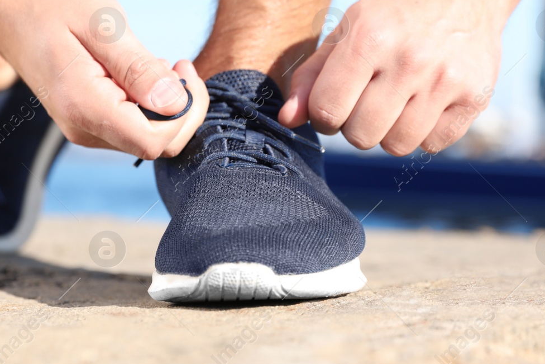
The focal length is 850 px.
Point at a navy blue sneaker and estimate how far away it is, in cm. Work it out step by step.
Pixel: (252, 207)
Edge pixels: (218, 75), (277, 298)
Size in pixels = √((277 - 218)² + (298 - 75)²) = 231 px
Physical size ≈ 12.6 cm
Distance from the camera = focal length · physical size / size in pixels = 850 · 12.6 / 231 = 46.4 cm
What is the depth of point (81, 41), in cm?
45.4
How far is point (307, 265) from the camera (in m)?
0.432
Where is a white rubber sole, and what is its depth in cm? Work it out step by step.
Pixel: (255, 283)
Edge pixels: (148, 288), (364, 279)
Size in pixels = √((364 - 148)² + (288 - 279)²) = 216 px
Physical size ≈ 10.9 cm
Distance from the camera = focal length · physical size / size in pixels = 850 · 10.9 / 216 = 42.9 cm
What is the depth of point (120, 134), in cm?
45.0
